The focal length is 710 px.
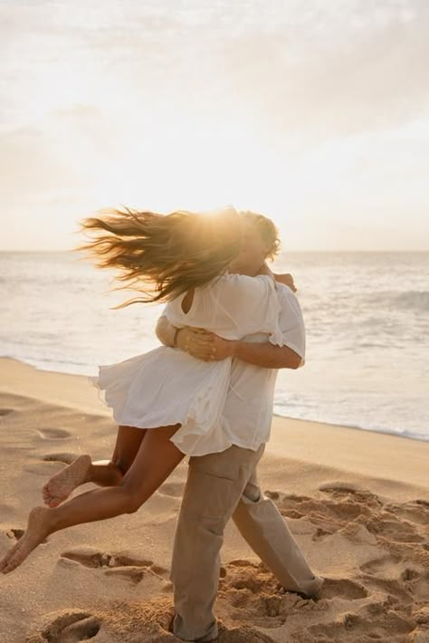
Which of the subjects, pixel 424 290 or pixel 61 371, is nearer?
pixel 61 371

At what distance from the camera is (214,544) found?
3.10m

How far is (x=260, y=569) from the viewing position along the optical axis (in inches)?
151

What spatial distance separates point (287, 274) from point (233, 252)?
1.94 feet

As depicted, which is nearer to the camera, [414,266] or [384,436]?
[384,436]

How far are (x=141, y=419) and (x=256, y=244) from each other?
99 centimetres

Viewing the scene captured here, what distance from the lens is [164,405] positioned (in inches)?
118

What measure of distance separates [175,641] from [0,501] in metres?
1.91

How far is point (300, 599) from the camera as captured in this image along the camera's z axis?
3486 mm

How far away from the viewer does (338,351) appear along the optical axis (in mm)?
12930

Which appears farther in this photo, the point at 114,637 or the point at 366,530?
the point at 366,530

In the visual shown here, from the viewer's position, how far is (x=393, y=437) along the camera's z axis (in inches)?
271

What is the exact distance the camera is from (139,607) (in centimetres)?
335

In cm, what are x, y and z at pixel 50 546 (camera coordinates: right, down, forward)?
(-92, 125, 398)

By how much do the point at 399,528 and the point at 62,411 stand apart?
141 inches

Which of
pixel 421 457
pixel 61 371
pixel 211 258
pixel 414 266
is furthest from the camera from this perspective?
pixel 414 266

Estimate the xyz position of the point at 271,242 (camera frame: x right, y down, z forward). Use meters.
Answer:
(0.27, -0.38, 3.43)

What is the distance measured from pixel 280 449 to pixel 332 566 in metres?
2.18

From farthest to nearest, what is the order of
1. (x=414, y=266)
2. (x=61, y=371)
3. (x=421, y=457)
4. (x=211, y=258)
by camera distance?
1. (x=414, y=266)
2. (x=61, y=371)
3. (x=421, y=457)
4. (x=211, y=258)

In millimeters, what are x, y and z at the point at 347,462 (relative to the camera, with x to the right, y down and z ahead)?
(1087, 1154, 5844)

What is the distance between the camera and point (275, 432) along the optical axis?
6.81 metres

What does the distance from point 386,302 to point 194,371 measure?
2344cm

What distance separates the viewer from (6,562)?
2752 millimetres
